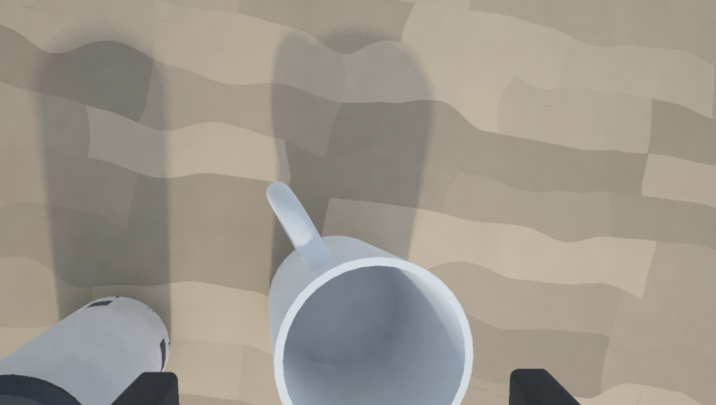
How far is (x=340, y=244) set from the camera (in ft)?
0.83

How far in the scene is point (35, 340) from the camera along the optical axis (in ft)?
0.65

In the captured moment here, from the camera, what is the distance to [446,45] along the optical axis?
0.31 m

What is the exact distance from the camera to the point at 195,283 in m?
0.29

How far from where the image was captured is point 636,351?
33.7 centimetres

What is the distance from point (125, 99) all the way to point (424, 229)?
17.3 cm

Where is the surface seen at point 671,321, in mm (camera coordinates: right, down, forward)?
(191, 73, 341)

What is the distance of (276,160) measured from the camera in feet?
0.98

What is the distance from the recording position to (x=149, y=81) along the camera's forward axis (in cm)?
28.5

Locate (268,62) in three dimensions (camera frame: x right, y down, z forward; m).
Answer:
(-0.048, -0.075, 0.296)

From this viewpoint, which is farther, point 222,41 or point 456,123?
point 456,123

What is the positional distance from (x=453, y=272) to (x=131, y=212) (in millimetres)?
178

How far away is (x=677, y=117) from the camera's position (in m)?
0.34

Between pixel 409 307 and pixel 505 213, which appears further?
pixel 505 213

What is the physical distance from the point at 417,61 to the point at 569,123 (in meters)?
0.10

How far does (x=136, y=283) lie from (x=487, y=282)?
192 millimetres
